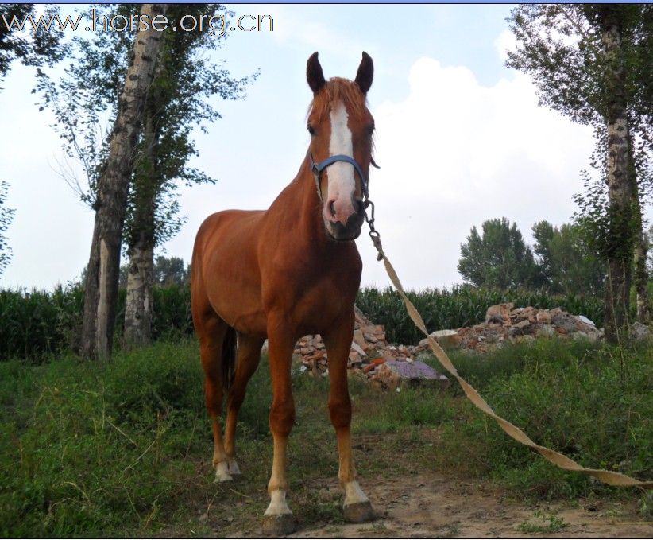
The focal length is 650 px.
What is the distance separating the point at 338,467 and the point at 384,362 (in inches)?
215

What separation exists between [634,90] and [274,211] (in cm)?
1107

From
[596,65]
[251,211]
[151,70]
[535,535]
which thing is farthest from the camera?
[596,65]

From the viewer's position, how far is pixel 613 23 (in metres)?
13.0

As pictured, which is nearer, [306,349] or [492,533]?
[492,533]

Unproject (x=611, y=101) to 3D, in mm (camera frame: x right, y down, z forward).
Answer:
(5509, -3258, 12500)

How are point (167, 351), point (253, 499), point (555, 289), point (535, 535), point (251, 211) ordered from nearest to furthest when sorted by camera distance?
1. point (535, 535)
2. point (253, 499)
3. point (251, 211)
4. point (167, 351)
5. point (555, 289)

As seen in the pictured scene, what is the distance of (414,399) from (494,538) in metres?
4.92

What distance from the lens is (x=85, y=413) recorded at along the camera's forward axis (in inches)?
216

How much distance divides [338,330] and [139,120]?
7274 millimetres

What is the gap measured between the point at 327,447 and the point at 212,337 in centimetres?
159

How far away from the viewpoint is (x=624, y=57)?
1254 cm

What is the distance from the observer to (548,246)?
68.9 metres

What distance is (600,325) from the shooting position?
74.5ft

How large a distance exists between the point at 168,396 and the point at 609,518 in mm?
4486

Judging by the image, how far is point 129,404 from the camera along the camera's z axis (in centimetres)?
641

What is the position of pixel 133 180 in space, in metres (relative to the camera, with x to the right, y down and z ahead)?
(-4.20, -1.95, 14.04)

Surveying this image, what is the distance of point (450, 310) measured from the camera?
21938mm

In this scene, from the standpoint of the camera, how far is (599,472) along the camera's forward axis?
304cm

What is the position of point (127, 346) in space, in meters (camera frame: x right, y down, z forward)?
(-3.10, 1.19, 10.08)

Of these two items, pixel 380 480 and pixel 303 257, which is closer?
pixel 303 257

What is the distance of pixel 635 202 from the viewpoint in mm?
12352

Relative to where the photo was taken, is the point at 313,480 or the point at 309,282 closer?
the point at 309,282
